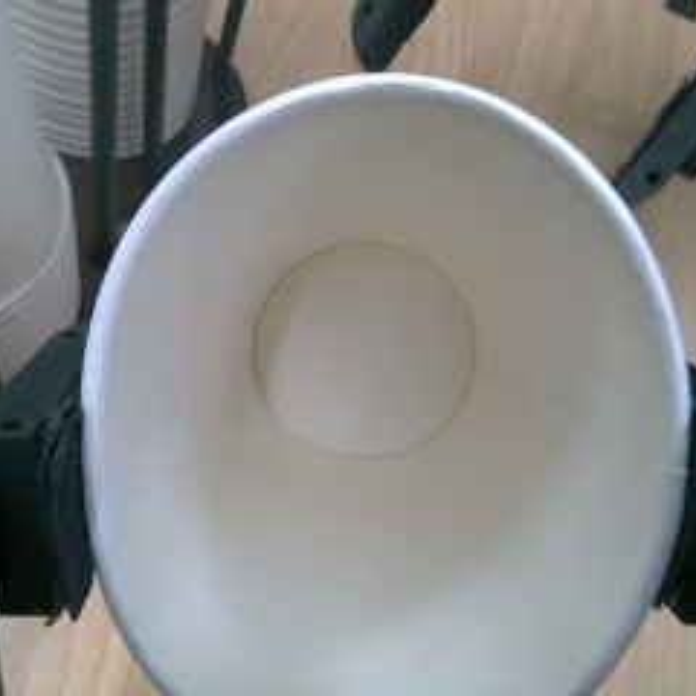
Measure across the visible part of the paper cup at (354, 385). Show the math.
Actual size ~ 7.0 cm
Opposite edges: (85, 385), (685, 385)
Size in pixels = 685 - 85 = 600 px
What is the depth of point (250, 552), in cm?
9.6
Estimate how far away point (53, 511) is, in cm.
6.9
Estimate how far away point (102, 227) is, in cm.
19.7
